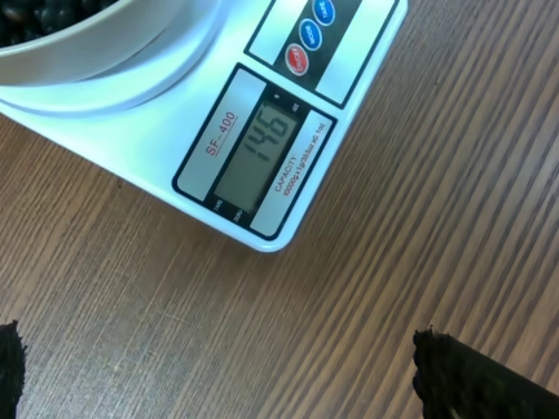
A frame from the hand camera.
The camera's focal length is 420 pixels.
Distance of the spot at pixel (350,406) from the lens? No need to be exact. Depth: 22 centimetres.
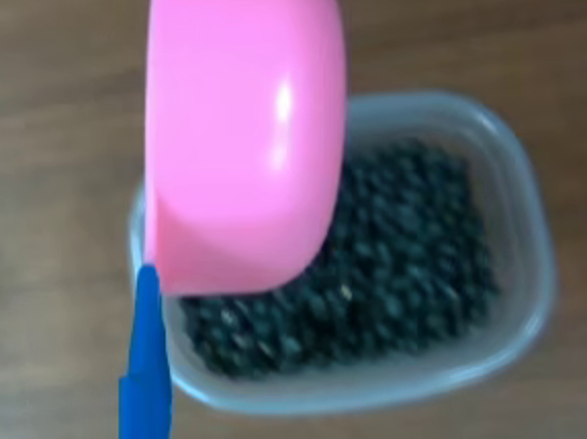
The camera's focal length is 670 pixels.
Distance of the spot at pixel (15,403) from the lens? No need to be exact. Depth: 33 centimetres.
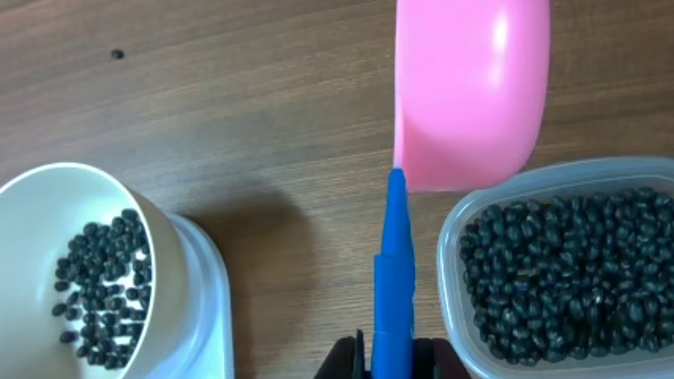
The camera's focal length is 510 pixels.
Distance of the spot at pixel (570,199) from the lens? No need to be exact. Depth: 29 centimetres.
